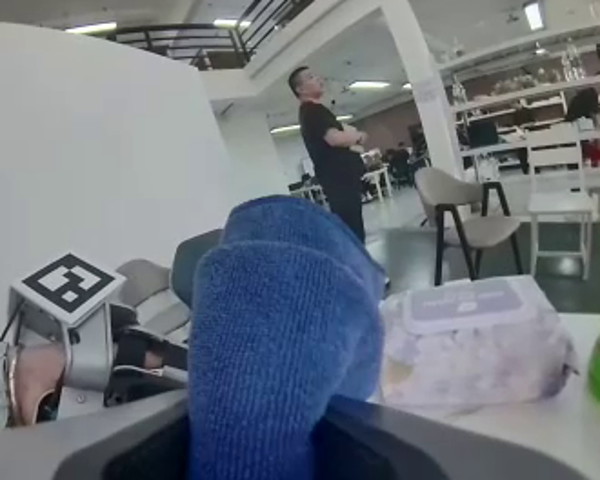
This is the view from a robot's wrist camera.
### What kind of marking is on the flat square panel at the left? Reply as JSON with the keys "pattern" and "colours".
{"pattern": "blocky square code-like marker", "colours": ["black", "white"]}

### Does point [182, 317] appear deeper in the image than point [139, 30]?
no

### What distance is point [371, 84] from the camera at?
474 centimetres

### Can you tell how far point [486, 208] is from the camera?
152 centimetres

### The cloth located at [275, 335] or point [239, 71], which one's closer?
the cloth located at [275, 335]

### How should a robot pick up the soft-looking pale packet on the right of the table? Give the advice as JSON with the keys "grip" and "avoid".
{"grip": "hold it gently by the sides", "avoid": "squeezing hard or pulling on the top flap"}

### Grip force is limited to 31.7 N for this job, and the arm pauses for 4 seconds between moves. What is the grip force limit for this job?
The grip force limit is 31.7 N.

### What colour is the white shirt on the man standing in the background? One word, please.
Black

